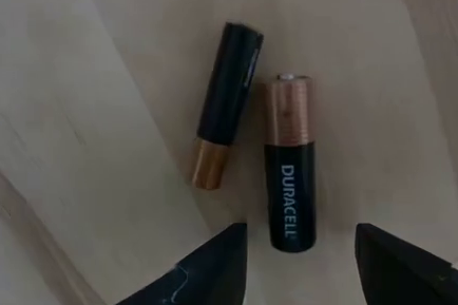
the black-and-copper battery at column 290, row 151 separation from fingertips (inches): 1.3
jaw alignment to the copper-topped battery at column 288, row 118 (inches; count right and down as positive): [-0.2, -1.5]
